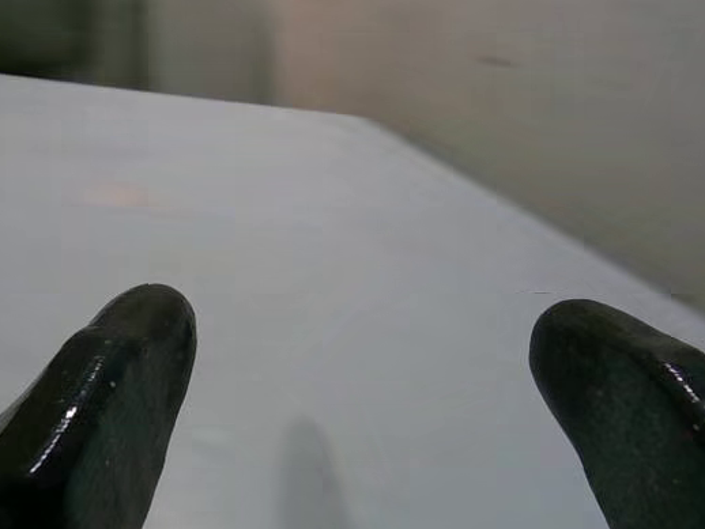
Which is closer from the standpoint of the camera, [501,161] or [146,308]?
[146,308]

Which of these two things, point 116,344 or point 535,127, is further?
point 535,127

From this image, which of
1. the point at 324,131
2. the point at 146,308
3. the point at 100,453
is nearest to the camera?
the point at 100,453

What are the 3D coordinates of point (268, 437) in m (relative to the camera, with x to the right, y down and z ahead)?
(-0.030, 0.061, 0.194)

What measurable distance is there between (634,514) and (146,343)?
2.77 inches

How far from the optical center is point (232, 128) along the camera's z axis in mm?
790

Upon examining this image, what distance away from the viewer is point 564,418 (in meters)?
0.094

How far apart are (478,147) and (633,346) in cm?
84.7

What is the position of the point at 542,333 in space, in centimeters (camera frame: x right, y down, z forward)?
(3.4, 1.2, 9.9)

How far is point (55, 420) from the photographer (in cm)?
5.9

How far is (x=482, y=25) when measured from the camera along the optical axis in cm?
87.2

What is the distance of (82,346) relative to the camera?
70 millimetres

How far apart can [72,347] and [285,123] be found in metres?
0.799

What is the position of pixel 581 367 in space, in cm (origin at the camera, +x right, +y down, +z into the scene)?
(3.6, 1.6, 8.8)

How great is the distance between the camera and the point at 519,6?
840mm

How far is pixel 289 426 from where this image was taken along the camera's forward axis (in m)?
0.201

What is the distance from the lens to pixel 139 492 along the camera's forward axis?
7.4 cm

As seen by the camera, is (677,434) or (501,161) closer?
(677,434)

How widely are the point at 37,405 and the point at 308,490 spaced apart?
0.430ft

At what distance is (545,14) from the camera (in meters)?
0.831

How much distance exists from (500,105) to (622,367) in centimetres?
84.5

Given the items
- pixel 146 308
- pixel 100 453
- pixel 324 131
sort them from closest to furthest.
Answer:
pixel 100 453 < pixel 146 308 < pixel 324 131

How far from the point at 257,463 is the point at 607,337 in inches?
5.28
